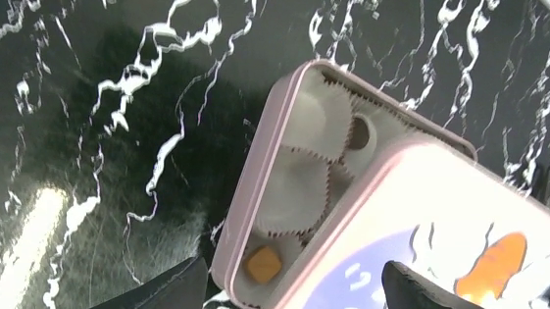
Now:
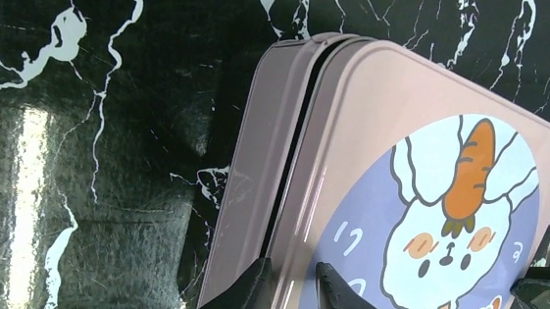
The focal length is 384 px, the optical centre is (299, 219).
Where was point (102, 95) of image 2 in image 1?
[218, 64]
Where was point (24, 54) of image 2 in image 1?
[187, 32]
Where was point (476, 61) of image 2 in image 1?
[435, 104]
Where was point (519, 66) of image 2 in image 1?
[463, 115]
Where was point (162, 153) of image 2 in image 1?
[242, 105]
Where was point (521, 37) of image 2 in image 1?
[463, 97]
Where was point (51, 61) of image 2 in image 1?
[199, 40]
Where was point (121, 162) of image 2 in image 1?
[218, 104]
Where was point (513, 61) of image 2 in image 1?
[459, 111]
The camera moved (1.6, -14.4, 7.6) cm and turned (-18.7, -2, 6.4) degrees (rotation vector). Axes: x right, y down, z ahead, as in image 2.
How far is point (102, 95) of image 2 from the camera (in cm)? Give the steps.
In image 1: (218, 64)
Lens distortion: small
Corrected for the turn = (218, 64) rotated by (18.7, 2, -6.4) degrees = (188, -96)
Parallax in y = -96 - 95 = -191 px
Pixels from centre = -96 - 219 = -315 px
Depth = (focal length × move down - pixels from centre × move ahead) / parallax = (384 × (-14.4) - (-315) × 7.6) / (-191) = (-5529.6 - (-2394)) / (-191) = -3135.6 / (-191) = 16.4 cm
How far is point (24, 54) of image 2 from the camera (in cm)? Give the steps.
In image 1: (187, 32)
Lens distortion: small
Corrected for the turn = (187, 32) rotated by (18.7, 2, -6.4) degrees = (142, -138)
Parallax in y = -138 - 54 = -192 px
Pixels from centre = -138 - 219 = -357 px
Depth = (focal length × move down - pixels from centre × move ahead) / parallax = (384 × (-14.4) - (-357) × 7.6) / (-192) = (-5529.6 - (-2713.2)) / (-192) = -2816.4 / (-192) = 14.7 cm
